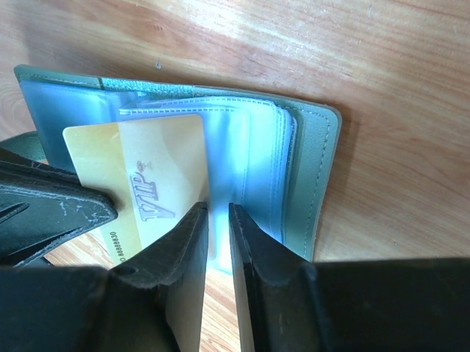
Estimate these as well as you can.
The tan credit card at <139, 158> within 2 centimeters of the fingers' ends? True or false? False.
